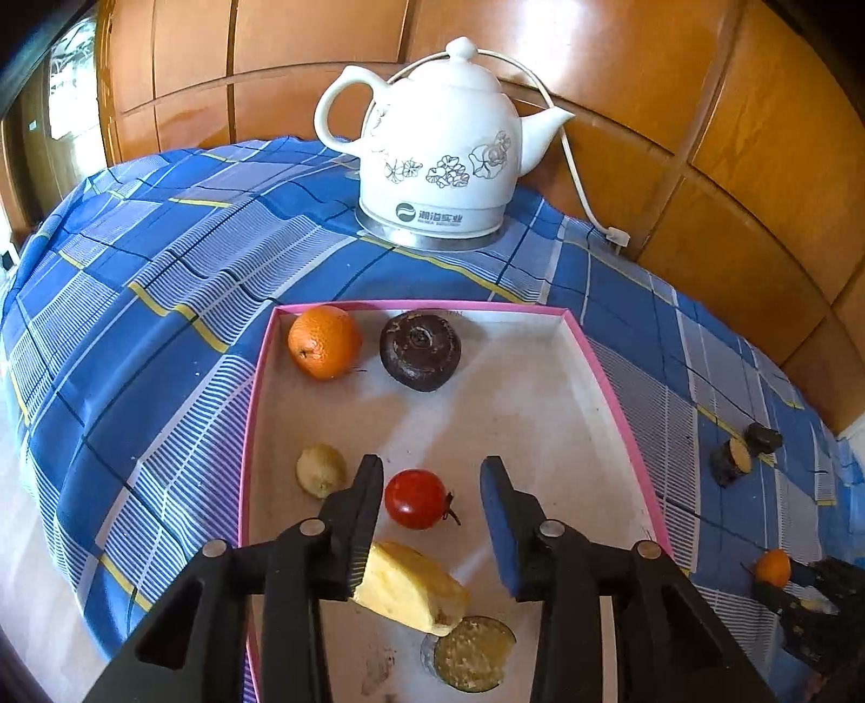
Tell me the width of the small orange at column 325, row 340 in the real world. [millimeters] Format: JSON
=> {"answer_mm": 37}
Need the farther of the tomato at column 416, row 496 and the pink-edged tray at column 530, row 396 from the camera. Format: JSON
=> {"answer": "pink-edged tray"}
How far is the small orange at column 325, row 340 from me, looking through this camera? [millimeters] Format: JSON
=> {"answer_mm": 159}
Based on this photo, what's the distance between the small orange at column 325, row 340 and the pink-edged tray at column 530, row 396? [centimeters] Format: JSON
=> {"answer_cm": 12.2}
